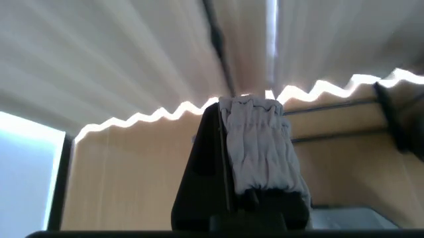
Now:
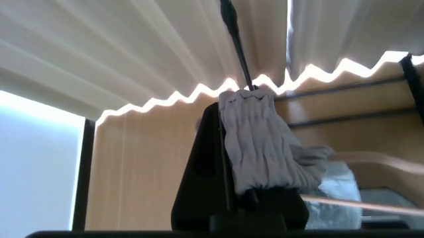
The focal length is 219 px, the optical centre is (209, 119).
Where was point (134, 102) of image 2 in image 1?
[118, 116]
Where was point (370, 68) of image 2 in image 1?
[346, 90]
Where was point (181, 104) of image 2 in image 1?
[165, 121]
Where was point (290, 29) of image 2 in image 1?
[274, 53]
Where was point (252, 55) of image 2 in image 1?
[237, 75]
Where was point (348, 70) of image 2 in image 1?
[328, 91]
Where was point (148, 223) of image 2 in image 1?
out of view
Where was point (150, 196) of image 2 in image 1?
[131, 215]
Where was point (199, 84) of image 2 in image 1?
[185, 101]
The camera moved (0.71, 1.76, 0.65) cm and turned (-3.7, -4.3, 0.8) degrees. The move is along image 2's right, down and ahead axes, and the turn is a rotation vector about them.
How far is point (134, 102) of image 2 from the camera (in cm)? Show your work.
Same point in image 1: (118, 116)
Lens distortion: small
With the camera's turn undone = (118, 116) rotated by (3.7, 4.3, -0.8) degrees = (136, 103)
Parallax in x = 136 - 134 = 2 px, too small to triangulate
Depth by eye ≈ 145.9 cm
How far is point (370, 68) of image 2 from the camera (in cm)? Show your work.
Same point in image 1: (346, 90)
Lens distortion: small
With the camera's turn undone = (346, 90) rotated by (3.7, 4.3, -0.8) degrees = (371, 71)
Parallax in y = 71 - 68 = 3 px, too small to triangulate
Depth by eye ≈ 108.9 cm
